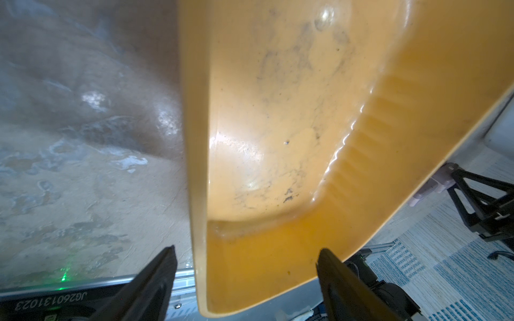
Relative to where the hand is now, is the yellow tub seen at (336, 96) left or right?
right

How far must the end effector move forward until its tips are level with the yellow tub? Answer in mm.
~78 millimeters

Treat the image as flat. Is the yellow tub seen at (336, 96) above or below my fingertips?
above

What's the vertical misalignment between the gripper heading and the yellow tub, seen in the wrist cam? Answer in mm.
up 65 millimeters

